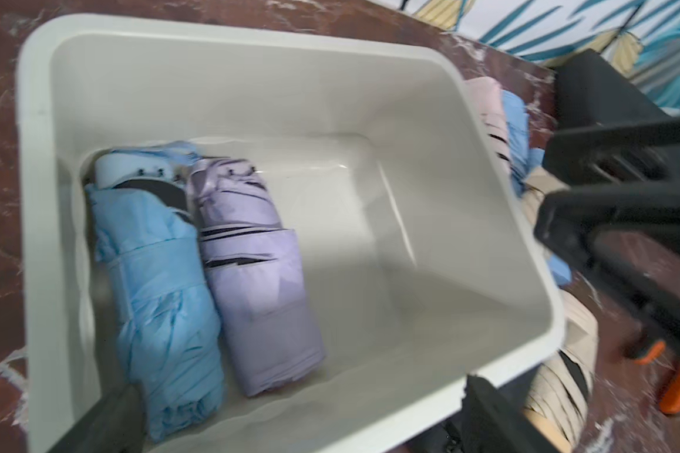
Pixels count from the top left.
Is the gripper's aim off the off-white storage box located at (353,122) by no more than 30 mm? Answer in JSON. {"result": false}
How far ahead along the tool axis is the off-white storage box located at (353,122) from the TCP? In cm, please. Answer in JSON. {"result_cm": 27.8}
